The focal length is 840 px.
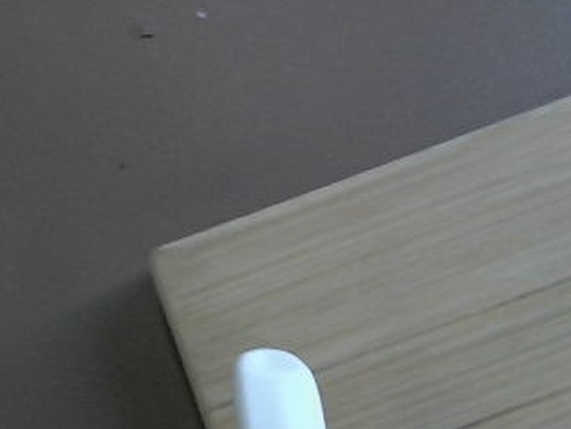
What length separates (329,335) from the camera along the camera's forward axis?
19.5 cm

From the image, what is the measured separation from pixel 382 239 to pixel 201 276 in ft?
0.145

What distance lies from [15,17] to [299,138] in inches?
3.54

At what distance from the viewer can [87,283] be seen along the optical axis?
0.216 m

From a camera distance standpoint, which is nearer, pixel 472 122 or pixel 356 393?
pixel 356 393

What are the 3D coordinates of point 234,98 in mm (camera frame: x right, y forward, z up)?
(-14, 230, 32)

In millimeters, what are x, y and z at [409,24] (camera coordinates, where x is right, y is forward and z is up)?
(34, 235, 52)

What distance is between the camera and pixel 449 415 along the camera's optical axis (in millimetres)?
190

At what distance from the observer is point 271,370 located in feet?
0.435

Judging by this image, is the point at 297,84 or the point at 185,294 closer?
the point at 185,294

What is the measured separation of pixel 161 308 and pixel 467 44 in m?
0.109

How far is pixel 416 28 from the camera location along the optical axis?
0.235 metres

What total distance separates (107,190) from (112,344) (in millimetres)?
42

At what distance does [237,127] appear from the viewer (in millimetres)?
227

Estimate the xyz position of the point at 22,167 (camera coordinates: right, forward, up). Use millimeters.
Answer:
(-72, 225, 13)

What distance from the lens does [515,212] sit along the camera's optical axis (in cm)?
20.3

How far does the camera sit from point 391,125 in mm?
227

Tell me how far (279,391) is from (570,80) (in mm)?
140

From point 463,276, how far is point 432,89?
0.057 m

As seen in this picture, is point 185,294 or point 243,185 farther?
point 243,185

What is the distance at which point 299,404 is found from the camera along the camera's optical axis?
13.1 centimetres
